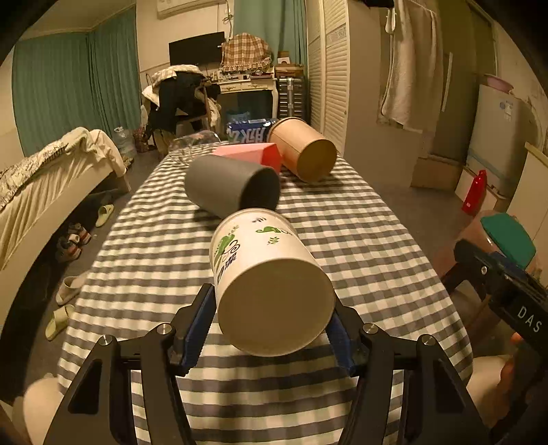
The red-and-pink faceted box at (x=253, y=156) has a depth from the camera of 26.1 cm.
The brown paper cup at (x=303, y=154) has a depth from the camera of 26.9 cm.
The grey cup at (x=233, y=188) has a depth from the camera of 19.1 cm.
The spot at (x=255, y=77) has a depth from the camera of 177.8 cm.
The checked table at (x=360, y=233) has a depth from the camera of 22.2 cm.
